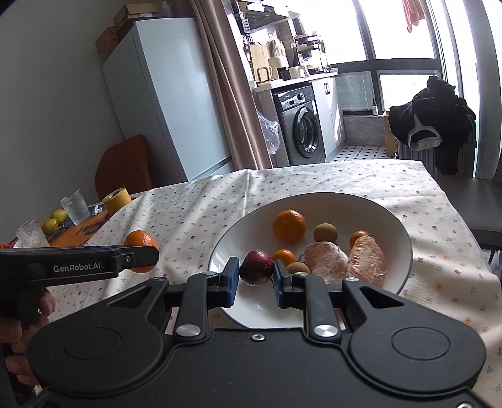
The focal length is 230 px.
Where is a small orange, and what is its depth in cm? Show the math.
Position in the image: (290, 225)
Endpoints: (272, 226), (306, 226)
Size in pixels = 306 - 272 = 34 px
True size ≈ 4.0 cm
Distance from the camera = focal length * true size / size in pixels = 230 * 4.0 / 34 = 27.1 cm
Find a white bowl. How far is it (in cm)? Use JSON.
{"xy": [255, 309], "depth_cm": 20.5}
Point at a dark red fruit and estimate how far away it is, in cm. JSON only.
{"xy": [257, 268], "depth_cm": 12.8}
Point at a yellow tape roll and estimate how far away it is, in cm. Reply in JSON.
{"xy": [119, 199], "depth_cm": 55.7}
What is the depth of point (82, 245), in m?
0.461
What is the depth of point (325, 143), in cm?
215.3
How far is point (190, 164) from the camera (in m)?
1.094
